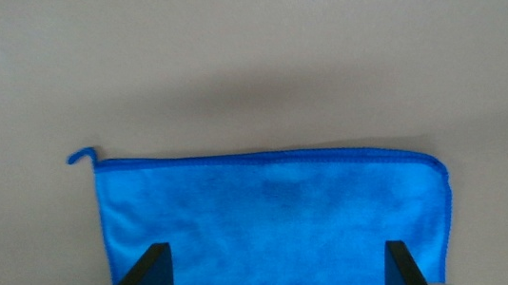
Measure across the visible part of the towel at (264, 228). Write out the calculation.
Actual size: about 29.9 cm
Edge pixels: (102, 228), (449, 228)
Size in the image = 449 - 102 = 347 px
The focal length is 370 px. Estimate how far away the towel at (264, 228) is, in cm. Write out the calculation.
Depth = focal length * actual size / size in the image = 370 * 29.9 / 347 = 31.9 cm
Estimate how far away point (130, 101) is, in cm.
29.2
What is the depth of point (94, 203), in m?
0.317
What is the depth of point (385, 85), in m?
0.286
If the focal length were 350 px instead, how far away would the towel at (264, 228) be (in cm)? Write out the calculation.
Depth = focal length * actual size / size in the image = 350 * 29.9 / 347 = 30.2 cm
